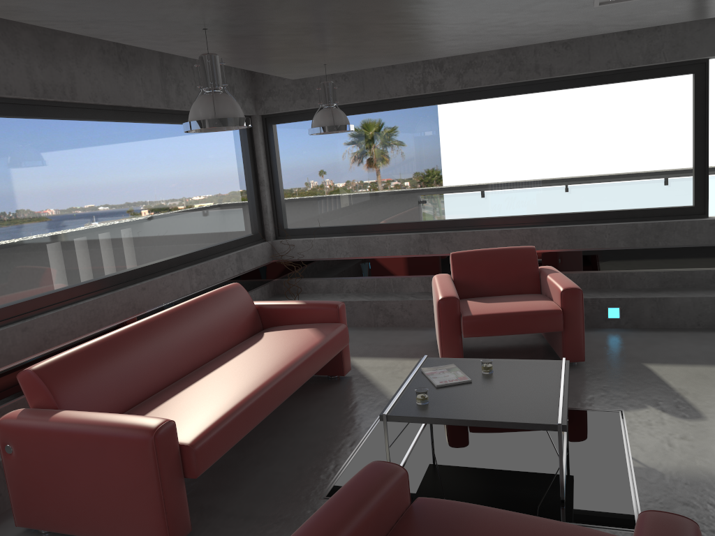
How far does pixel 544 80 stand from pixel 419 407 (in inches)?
163

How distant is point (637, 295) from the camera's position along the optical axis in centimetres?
597

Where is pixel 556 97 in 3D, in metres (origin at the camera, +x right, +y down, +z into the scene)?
(2.03, -1.74, 6.32)

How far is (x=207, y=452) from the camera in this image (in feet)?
10.5

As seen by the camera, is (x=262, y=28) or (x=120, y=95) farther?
(x=120, y=95)

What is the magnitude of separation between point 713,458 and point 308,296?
4.71 m

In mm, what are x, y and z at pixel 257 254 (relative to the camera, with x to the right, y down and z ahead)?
(-1161, -158, 7175)

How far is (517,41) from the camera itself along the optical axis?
16.2 ft

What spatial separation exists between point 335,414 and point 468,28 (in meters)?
2.89

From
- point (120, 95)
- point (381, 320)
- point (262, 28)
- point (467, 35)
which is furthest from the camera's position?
point (381, 320)

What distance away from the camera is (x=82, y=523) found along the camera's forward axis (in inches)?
125

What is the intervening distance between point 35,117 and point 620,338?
17.0 feet

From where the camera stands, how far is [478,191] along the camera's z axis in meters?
6.77

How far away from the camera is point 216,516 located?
11.0 feet

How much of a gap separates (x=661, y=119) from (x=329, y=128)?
3359 mm

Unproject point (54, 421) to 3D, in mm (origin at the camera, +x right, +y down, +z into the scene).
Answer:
(-1544, 780, 3152)

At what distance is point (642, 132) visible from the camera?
20.1ft

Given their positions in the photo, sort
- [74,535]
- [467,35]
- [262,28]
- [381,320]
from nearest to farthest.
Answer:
[74,535], [262,28], [467,35], [381,320]

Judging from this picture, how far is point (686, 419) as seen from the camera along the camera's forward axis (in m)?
3.97

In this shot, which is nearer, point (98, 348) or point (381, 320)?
point (98, 348)

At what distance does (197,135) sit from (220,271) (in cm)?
142

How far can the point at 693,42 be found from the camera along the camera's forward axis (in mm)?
5676

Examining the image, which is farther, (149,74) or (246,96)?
(246,96)
